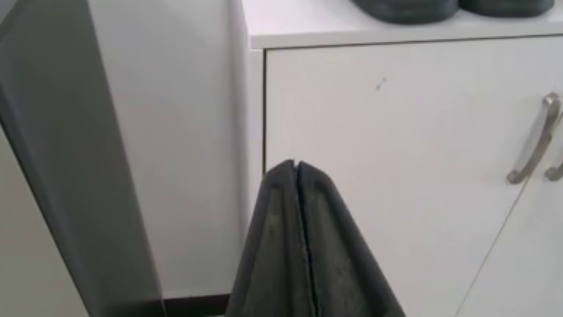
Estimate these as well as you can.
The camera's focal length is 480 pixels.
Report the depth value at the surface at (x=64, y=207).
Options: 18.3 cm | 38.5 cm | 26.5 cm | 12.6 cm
38.5 cm
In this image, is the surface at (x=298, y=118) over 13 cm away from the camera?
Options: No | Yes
Yes
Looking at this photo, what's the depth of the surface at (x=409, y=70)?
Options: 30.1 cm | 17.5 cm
30.1 cm
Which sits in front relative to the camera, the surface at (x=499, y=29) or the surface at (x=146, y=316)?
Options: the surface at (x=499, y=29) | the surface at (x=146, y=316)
the surface at (x=499, y=29)
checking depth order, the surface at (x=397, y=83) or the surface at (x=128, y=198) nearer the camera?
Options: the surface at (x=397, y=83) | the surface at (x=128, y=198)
the surface at (x=397, y=83)
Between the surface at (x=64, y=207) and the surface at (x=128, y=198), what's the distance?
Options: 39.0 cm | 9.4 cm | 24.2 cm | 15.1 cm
24.2 cm
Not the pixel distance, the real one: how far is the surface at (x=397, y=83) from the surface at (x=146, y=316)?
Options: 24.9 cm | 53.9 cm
53.9 cm
